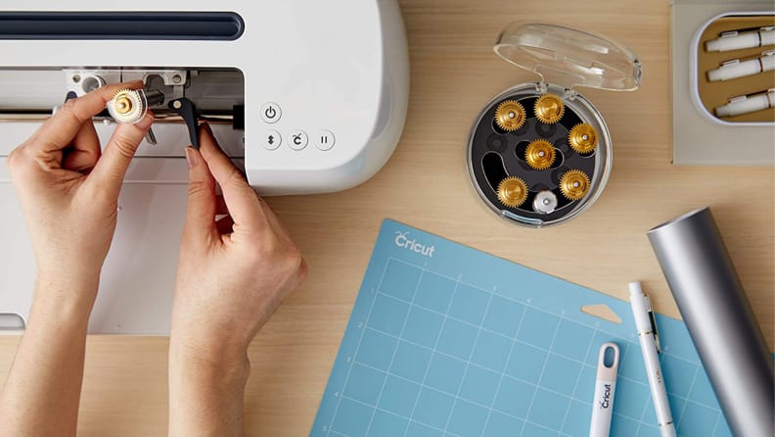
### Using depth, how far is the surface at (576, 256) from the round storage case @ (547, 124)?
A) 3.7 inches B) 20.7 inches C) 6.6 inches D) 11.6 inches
A

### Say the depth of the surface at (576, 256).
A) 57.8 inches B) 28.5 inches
B

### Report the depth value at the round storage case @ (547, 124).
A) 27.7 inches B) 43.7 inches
A

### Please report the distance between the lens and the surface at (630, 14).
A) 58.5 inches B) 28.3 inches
B

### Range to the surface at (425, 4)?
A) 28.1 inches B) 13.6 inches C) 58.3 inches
A

